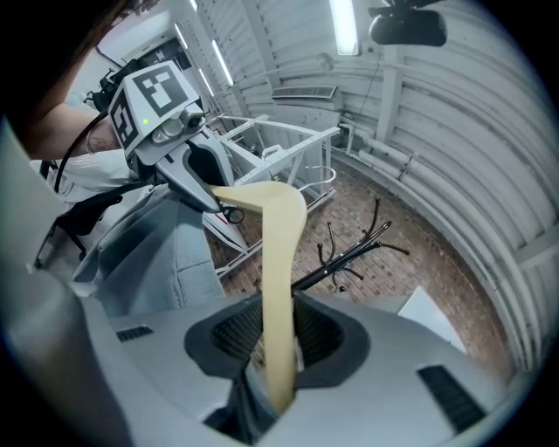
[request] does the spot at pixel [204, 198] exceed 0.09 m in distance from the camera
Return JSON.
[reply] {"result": true}
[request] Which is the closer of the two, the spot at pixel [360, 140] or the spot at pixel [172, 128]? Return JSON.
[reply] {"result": "spot at pixel [172, 128]"}
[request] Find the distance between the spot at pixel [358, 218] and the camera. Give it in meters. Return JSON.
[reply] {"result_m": 1.083}
